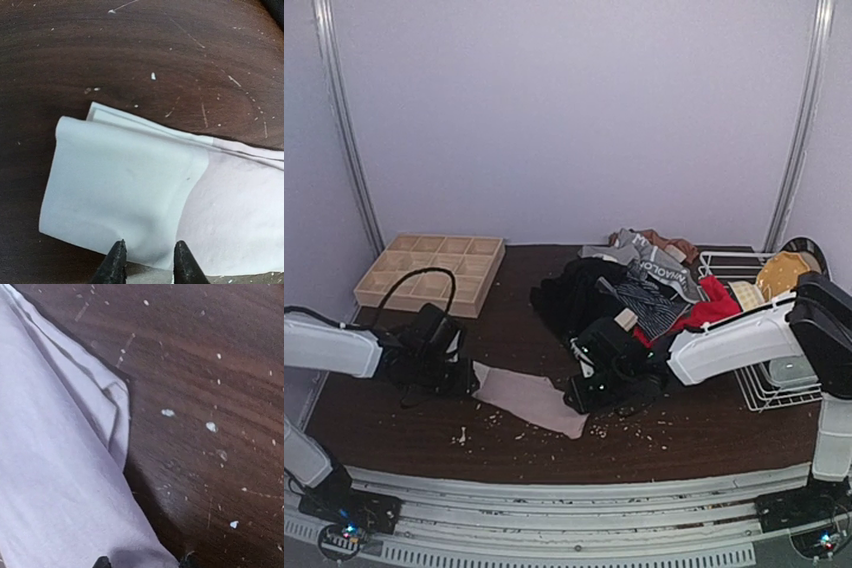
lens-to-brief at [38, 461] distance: 12 centimeters
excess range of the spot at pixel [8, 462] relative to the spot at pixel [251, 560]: 4 centimeters
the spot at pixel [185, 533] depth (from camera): 10 centimeters
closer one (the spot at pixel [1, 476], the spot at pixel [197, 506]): The spot at pixel [197, 506]
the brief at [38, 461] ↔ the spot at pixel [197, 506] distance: 8 centimeters
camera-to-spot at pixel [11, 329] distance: 14 centimeters
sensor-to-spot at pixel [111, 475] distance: 11 centimeters
